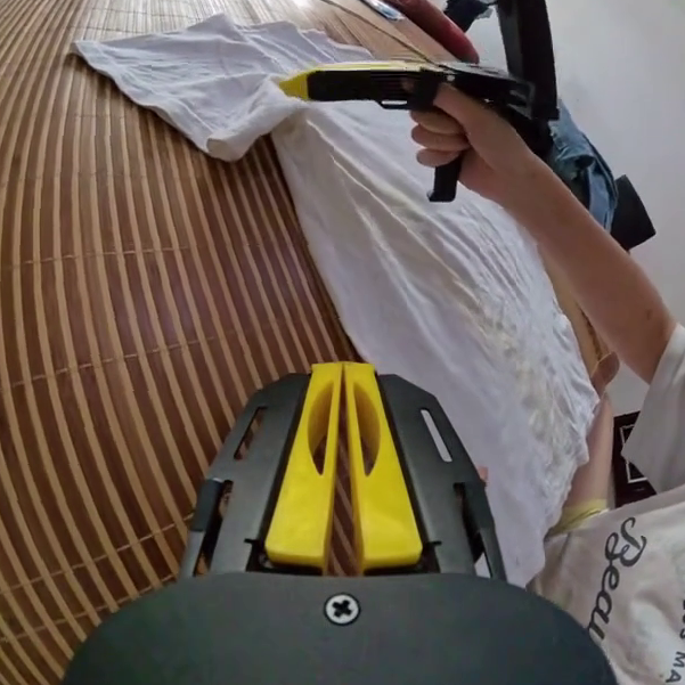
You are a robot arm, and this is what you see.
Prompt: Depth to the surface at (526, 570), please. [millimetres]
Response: 302 mm

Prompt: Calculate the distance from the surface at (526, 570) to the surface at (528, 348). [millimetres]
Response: 330 mm

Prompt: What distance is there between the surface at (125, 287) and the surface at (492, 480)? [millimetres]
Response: 360 mm

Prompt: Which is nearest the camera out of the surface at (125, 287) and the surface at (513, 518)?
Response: the surface at (125, 287)

